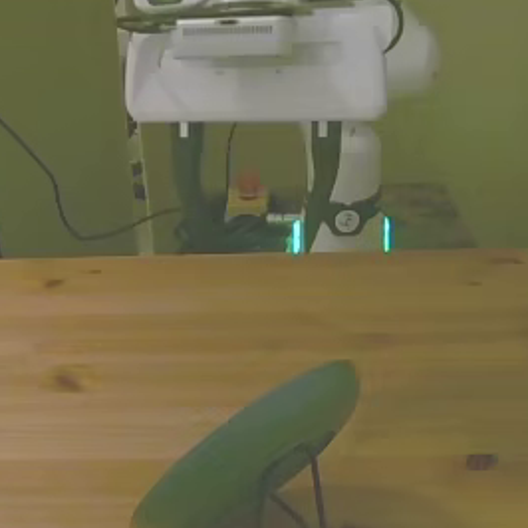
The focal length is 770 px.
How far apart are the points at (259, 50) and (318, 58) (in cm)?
4.5
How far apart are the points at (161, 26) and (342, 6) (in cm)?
13.3
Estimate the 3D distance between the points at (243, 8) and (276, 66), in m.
0.046
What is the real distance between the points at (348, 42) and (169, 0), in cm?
13.2
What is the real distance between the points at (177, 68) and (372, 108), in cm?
14.9
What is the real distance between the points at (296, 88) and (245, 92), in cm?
3.9
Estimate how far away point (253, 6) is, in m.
0.543
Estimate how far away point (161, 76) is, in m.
0.584
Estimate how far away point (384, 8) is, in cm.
54.4
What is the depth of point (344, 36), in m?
0.541
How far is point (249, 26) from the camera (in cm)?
54.6
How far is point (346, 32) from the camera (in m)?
0.540
